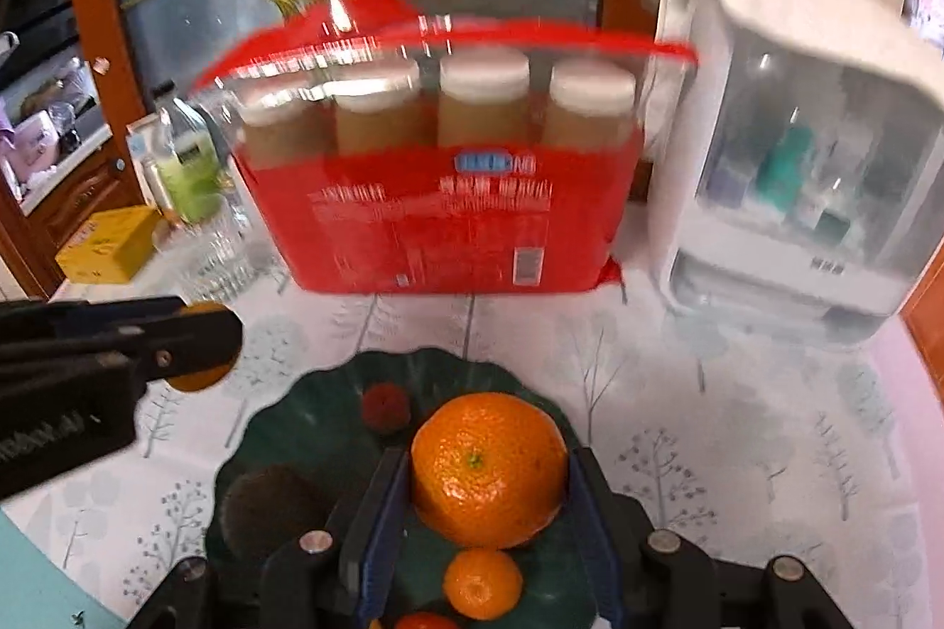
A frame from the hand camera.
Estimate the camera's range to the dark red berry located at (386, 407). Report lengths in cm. Roughly 26.4 centimetres
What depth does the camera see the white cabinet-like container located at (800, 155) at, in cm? Roughly 22.5 centimetres
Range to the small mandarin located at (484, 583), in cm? Roughly 19.0 centimetres
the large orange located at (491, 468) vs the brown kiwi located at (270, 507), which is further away The brown kiwi
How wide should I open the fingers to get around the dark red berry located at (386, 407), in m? Roughly 0.032 metres
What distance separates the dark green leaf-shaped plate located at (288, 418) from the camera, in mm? Roughly 268 millimetres
